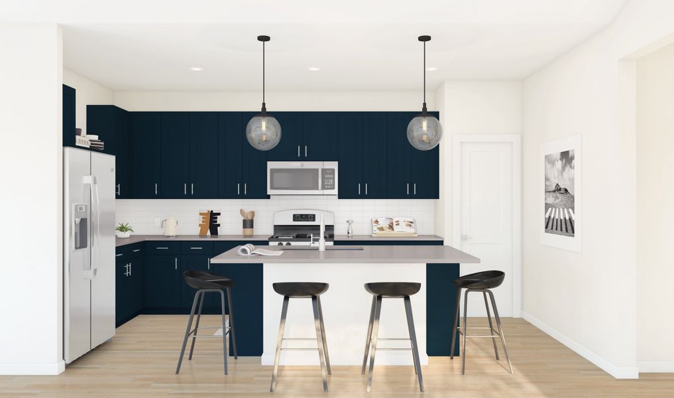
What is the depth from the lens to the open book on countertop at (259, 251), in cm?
402.7
